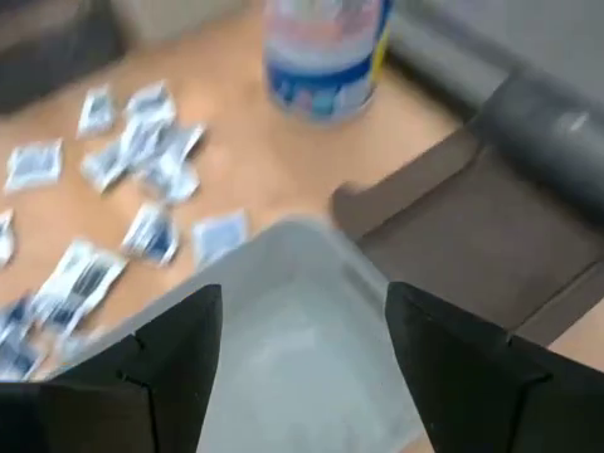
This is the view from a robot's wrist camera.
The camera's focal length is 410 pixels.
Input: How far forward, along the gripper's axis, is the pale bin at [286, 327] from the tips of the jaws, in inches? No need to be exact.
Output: About 6 in along the axis.
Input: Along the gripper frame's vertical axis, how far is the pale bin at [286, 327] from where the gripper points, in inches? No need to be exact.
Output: Shift 4 in down.
